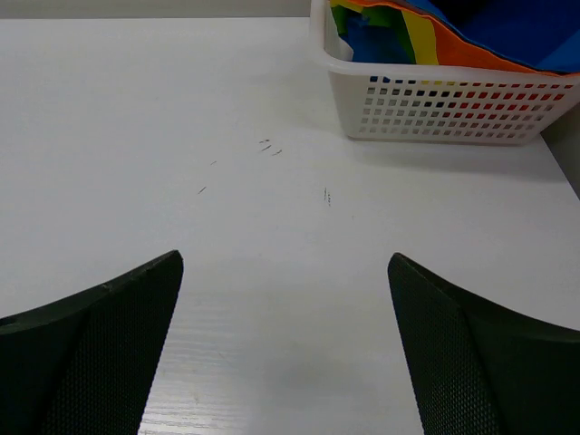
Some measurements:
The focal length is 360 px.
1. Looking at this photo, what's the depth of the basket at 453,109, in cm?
The basket at 453,109 sits about 31.4 centimetres away.
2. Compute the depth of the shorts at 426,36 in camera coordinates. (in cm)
28.2 centimetres, roughly.
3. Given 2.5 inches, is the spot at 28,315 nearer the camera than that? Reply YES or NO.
NO
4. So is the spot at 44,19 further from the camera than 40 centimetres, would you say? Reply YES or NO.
YES
